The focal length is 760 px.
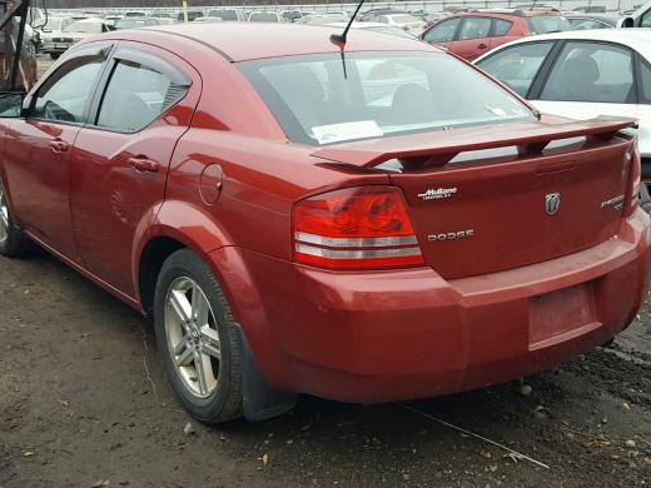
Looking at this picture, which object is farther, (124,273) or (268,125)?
(124,273)

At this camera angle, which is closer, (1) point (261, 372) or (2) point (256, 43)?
(1) point (261, 372)

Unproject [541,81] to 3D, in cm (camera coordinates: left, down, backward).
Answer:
(-175, -131, -610)

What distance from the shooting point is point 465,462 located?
295 cm

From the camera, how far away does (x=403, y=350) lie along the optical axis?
253cm

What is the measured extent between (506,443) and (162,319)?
1584 millimetres

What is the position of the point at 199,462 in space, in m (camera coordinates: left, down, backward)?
(0.50, 0.87, -3.02)

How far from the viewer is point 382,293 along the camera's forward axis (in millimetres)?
2497

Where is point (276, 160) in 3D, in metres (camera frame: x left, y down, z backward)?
(0.18, -0.30, -2.76)

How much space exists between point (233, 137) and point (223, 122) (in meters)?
0.13

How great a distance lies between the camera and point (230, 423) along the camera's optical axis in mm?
3244

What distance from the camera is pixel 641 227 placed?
320cm

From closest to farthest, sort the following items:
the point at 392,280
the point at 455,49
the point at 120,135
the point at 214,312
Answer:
the point at 392,280 < the point at 214,312 < the point at 120,135 < the point at 455,49

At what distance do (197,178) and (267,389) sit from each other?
2.93ft

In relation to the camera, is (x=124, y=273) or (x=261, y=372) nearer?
(x=261, y=372)

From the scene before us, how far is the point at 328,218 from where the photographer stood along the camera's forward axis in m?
2.53

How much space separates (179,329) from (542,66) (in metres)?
4.09

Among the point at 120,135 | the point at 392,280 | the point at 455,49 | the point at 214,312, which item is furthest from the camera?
the point at 455,49

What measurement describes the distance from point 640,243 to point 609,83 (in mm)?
2862

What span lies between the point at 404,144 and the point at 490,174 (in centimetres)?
32

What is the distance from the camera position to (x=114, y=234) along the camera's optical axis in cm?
373

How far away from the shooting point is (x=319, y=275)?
2547 millimetres

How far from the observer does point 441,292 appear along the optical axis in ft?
8.35
